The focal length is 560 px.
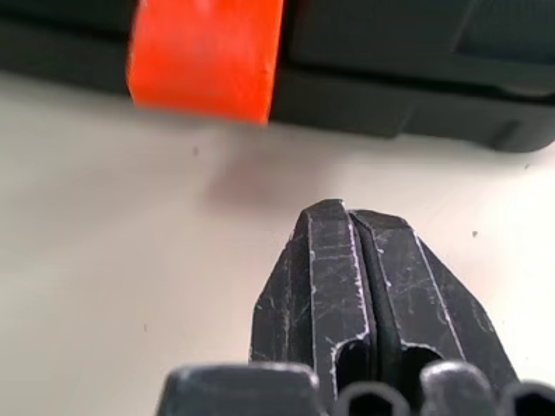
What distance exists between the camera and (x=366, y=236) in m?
0.081

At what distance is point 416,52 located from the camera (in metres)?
0.132

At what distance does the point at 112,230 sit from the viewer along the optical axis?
0.474 feet

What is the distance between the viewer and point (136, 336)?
132 millimetres

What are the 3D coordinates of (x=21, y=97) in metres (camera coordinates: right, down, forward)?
(-0.074, -0.032, 0.163)

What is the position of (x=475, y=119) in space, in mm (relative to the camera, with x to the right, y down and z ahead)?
(58, -26, 158)

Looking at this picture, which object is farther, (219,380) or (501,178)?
(501,178)

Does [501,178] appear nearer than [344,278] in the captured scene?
No

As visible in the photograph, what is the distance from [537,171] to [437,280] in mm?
116

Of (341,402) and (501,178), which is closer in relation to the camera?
(341,402)

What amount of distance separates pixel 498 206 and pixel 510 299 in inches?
1.13

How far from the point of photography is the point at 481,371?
6.0cm

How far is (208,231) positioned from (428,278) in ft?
0.276

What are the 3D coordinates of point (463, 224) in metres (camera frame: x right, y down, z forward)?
(0.052, 0.005, 0.153)

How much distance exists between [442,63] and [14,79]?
0.123 metres

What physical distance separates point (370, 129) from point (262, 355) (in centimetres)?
11.0

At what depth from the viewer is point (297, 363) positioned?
6.2 cm

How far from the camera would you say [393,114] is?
0.507 feet

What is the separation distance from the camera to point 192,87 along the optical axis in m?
0.118

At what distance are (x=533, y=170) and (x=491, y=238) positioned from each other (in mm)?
32

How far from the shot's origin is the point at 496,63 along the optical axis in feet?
0.441
